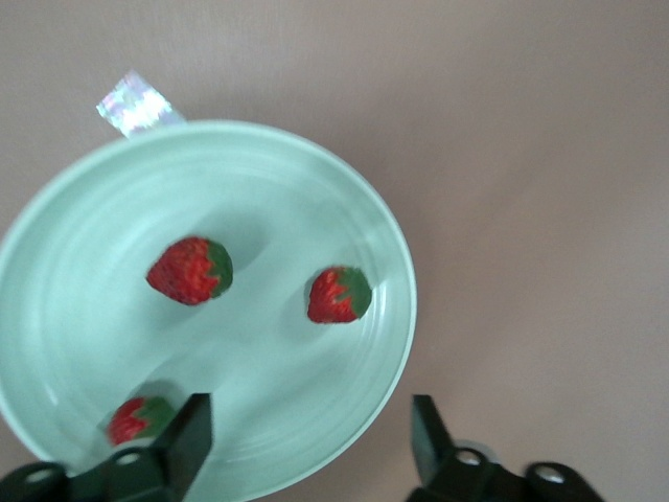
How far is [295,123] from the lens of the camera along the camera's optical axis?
0.206 meters

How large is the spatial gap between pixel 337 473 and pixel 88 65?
10.50 inches

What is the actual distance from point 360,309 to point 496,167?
12.5 centimetres

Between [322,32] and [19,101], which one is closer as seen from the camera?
[19,101]

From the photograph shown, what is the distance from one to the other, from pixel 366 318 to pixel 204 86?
0.481 feet

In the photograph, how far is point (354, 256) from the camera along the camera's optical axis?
0.731 feet

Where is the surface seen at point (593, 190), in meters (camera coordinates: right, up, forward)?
(0.176, 0.044, 0.276)

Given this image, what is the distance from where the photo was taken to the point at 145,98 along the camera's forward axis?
0.600 feet

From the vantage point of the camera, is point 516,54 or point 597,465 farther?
point 597,465

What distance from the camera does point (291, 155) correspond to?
0.190 m

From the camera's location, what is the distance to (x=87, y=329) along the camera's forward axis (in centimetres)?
19.2

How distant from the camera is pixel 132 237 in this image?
190 mm

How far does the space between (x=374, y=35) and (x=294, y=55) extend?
0.145 ft

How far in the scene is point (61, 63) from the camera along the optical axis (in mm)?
170

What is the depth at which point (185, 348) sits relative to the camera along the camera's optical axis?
210mm

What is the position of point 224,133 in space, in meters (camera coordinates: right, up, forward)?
(-0.049, 0.053, 0.175)

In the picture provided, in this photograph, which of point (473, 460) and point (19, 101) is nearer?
point (473, 460)
